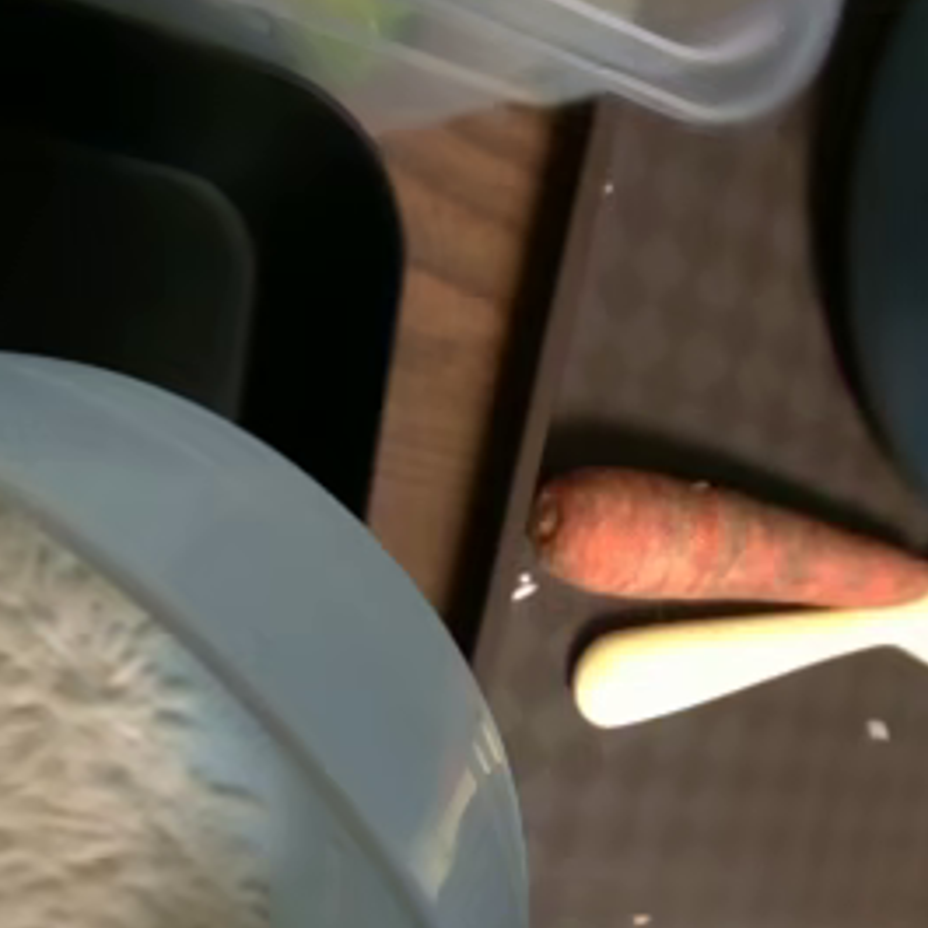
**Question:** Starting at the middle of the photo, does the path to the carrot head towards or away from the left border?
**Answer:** away from

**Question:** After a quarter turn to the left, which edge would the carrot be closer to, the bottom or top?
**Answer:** top

